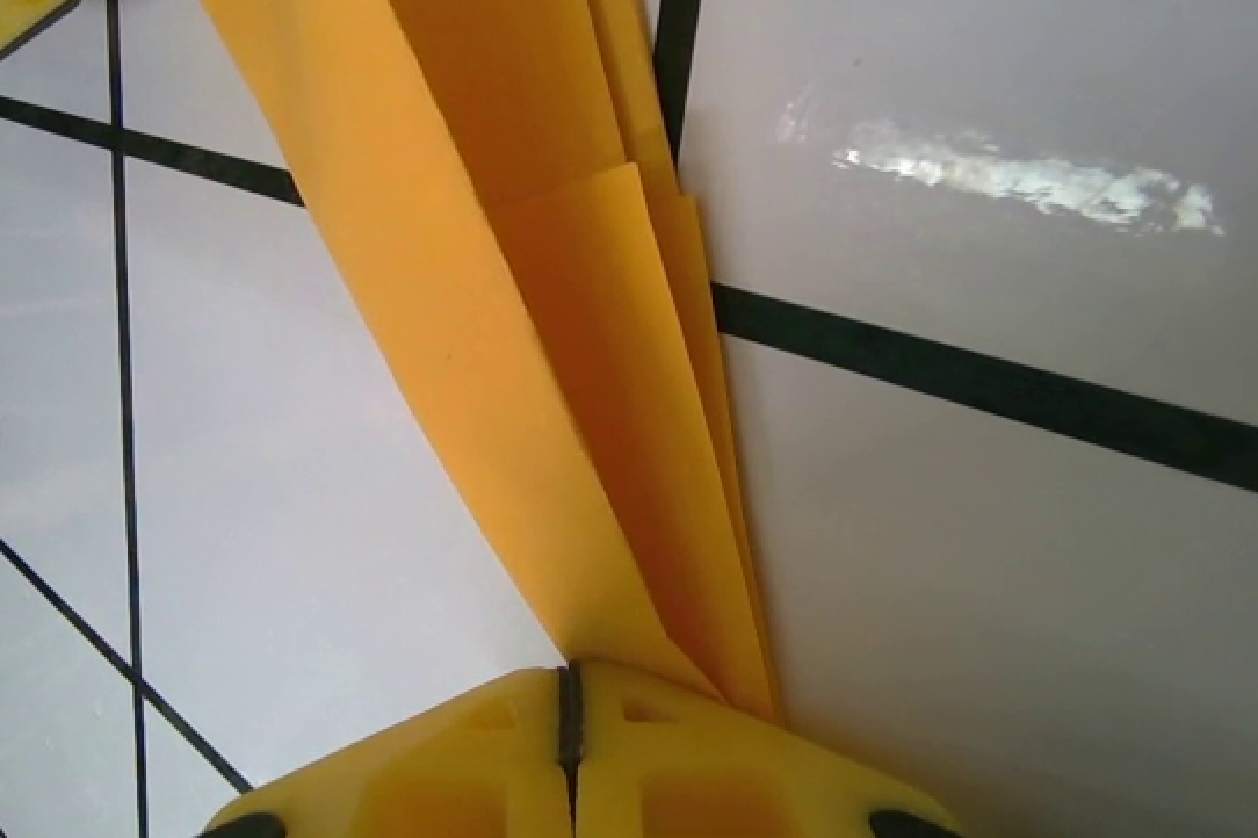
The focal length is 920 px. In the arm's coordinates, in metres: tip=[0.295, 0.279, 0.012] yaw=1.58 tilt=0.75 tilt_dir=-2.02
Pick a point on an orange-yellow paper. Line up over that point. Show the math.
Orange-yellow paper: pixel (511, 277)
Spot straight below the gripper: (596, 703)
Error right in the picture ≈ -0.001 m
Error up in the picture ≈ 0.044 m
Picture right, in the arm's axes = (cos(yaw), sin(yaw)) = (cos(1.58), sin(1.58)) = (-0.009, 1.000)
Picture up, in the arm's axes = (-sin(yaw), cos(yaw)) = (-1.000, -0.009)
Move = error right × picture right + error up × picture up = -0.001 × (-0.009, 1.000) + 0.044 × (-1.000, -0.009) = (-0.044, -0.001) m
Goal = tip + move = (0.295, 0.279) + (-0.044, -0.001) = (0.251, 0.278) m
Distance to move = √((-0.044)² + (-0.001)²) = 0.044 m
Lined up before the move (within 0.02 m)? 0.044 ≥ 0.02, so no
